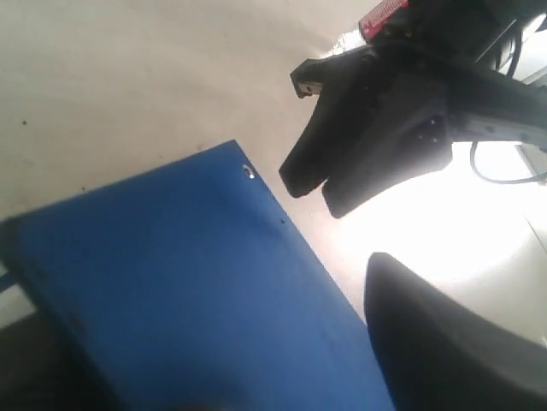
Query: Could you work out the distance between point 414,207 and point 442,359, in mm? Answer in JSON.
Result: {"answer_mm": 338}
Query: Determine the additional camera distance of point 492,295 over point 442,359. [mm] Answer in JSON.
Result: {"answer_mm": 353}
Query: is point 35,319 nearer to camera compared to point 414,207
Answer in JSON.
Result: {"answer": true}
